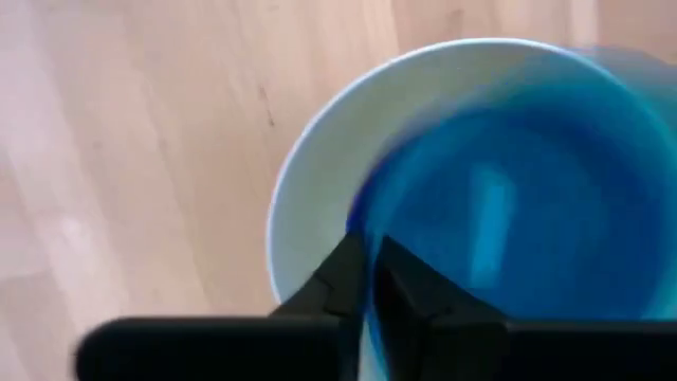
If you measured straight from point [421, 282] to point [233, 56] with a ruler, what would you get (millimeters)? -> 150 mm
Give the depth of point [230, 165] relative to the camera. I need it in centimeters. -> 18.5 cm
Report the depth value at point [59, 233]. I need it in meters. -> 0.200 m
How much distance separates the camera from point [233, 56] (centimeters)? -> 17.2 cm
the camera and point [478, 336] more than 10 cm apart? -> No
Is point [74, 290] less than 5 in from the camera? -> No
